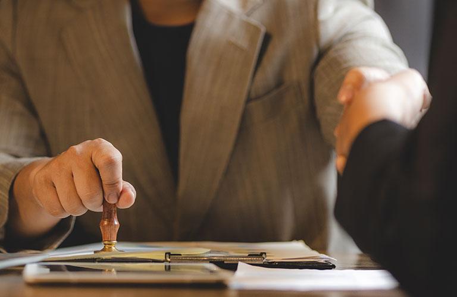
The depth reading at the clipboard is 89 centimeters.
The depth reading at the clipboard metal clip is 88 centimeters.
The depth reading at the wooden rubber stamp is 95 centimeters.
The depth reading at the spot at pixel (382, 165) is 66 centimeters.
